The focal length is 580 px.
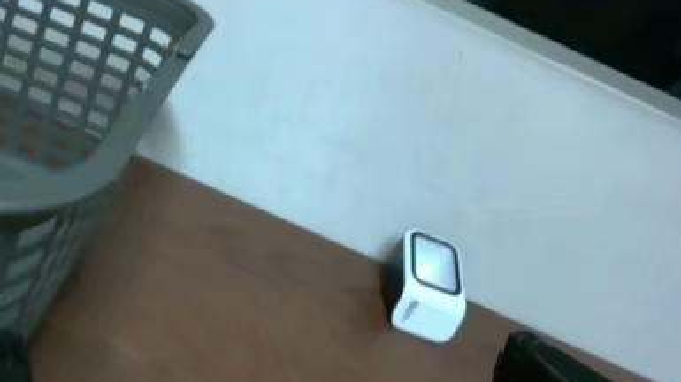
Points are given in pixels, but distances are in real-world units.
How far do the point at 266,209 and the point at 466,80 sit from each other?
33.3cm

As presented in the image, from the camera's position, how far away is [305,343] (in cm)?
65.2

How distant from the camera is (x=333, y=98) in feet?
2.53

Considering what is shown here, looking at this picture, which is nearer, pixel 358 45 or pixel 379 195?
pixel 358 45

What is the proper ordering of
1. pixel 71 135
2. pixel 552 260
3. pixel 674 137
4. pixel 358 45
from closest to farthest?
pixel 71 135
pixel 358 45
pixel 674 137
pixel 552 260

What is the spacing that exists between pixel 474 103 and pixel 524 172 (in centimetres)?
12.3

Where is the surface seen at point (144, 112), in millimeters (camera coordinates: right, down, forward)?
(-117, -47, 328)

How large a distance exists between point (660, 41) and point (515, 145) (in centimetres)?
20.3

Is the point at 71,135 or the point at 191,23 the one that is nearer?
the point at 191,23

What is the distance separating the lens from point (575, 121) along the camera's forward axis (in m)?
0.78

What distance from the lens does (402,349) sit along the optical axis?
0.73 metres

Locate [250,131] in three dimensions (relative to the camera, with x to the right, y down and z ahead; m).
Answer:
(-0.129, -0.084, 0.797)

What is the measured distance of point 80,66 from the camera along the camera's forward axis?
0.66m

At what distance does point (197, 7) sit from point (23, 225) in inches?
14.61

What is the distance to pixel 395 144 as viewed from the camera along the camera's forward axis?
80.2 cm

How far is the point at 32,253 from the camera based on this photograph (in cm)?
26.8

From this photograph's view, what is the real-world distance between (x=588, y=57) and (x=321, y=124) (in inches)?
13.42

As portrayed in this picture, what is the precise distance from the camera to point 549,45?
738 mm

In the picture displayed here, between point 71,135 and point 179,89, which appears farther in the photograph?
point 179,89

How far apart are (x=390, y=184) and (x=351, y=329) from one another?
0.720ft

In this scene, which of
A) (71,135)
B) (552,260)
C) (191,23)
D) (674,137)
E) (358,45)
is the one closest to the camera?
(191,23)

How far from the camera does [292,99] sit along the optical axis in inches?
30.46

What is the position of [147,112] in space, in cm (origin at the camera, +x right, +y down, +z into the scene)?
(-11.5, -4.7, 32.9)
